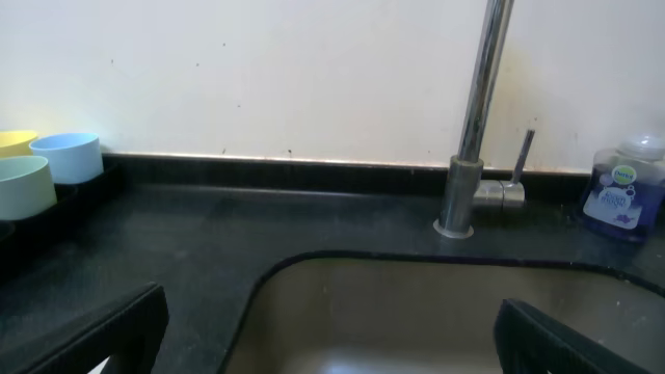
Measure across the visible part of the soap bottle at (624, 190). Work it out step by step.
Physical size ≈ 12.3 cm
Edges: (611, 236), (641, 137)
Size in pixels = √((641 - 611)² + (236 - 137)²) = 103 px
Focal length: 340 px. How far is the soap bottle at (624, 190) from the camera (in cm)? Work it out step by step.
Depth = focal length · physical size / size in pixels = 340 · 12.3 / 103 = 40.6 cm
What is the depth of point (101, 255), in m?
0.384
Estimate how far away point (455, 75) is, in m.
0.450
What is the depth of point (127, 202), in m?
0.493
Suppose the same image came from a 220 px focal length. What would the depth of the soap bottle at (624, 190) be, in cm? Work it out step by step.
Depth = focal length · physical size / size in pixels = 220 · 12.3 / 103 = 26.3 cm
